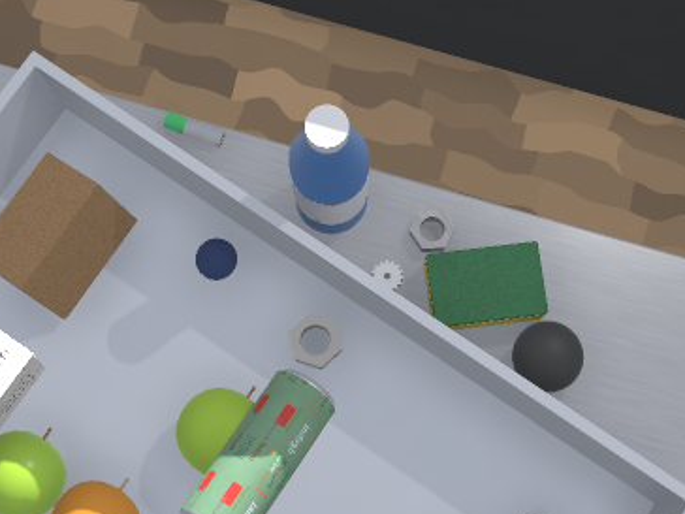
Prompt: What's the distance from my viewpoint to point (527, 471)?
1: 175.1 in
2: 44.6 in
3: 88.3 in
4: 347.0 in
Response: 2: 44.6 in

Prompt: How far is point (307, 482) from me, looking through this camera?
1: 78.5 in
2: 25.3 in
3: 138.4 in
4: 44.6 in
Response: 4: 44.6 in

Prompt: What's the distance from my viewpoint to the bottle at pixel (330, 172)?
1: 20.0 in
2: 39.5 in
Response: 2: 39.5 in

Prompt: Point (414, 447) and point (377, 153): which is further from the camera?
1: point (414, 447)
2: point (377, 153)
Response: 2: point (377, 153)

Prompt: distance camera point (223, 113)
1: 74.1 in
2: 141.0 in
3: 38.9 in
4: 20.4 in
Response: 1: 74.1 in

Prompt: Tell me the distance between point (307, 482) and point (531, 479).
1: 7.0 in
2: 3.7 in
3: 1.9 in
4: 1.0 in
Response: 1: 7.0 in

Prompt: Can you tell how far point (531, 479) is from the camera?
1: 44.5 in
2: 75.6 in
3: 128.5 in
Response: 1: 44.5 in

